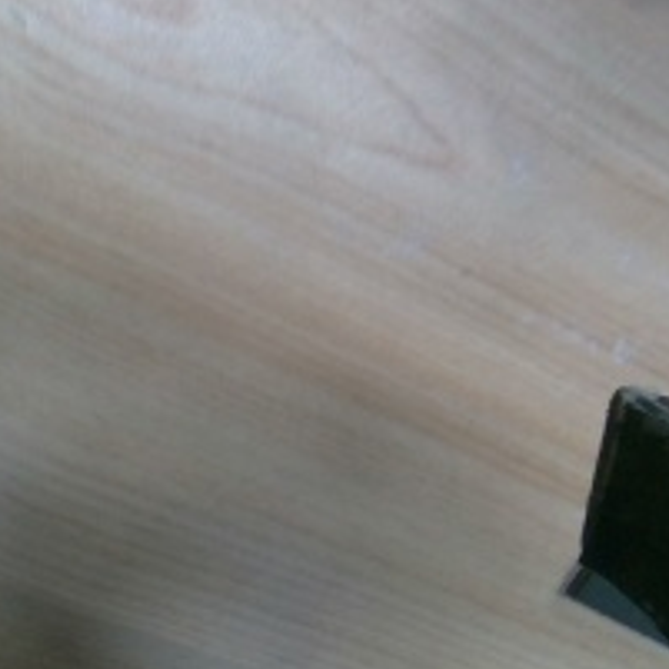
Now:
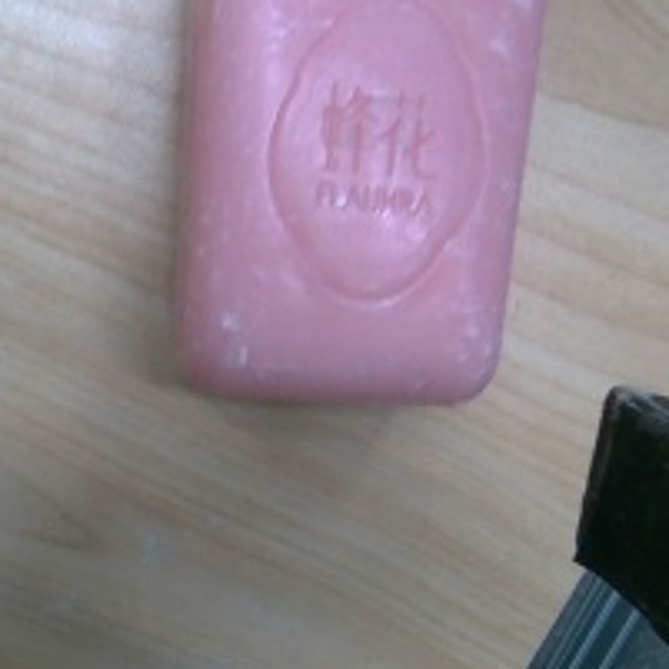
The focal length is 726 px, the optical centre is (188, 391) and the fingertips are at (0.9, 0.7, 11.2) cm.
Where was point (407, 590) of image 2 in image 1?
out of view
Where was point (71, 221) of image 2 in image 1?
out of view
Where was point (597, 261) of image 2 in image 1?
out of view
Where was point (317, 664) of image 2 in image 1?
out of view
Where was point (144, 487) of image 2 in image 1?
[516, 88]
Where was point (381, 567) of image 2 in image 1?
out of view
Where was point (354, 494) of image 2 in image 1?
out of view
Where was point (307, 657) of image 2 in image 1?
out of view
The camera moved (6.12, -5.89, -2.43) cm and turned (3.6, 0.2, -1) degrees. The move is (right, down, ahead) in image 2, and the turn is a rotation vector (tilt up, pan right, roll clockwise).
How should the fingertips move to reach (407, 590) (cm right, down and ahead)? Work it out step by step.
Same point in image 1: out of view, so can't triangulate
Depth by eye ≈ 15.2 cm
Right of the camera = (x − centre x) × depth / focal length = (407 − 188) × 15.2 / 726 = 4.6 cm
Down from the camera = (y − centre y) × depth / focal length = (590 − 391) × 15.2 / 726 = 4.2 cm
Offset = (right, down, depth) − fingertips = (4.6, 4.2, 15.2) − (0.9, 0.7, 11.2) = (3.7, 3.5, 4.0) cm
Between the fingers? no
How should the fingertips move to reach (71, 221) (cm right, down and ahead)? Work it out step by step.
Same point in image 1: out of view, so can't triangulate
Depth by eye ≈ 13.0 cm
Right of the camera = (x − centre x) × depth / focal length = (71 − 188) × 13.0 / 726 = -2.1 cm
Down from the camera = (y − centre y) × depth / focal length = (221 − 391) × 13.0 / 726 = -3.0 cm
Offset = (right, down, depth) − fingertips = (-2.1, -3.0, 13.0) − (0.9, 0.7, 11.2) = (-3.0, -3.7, 1.8) cm
Between the fingers? no
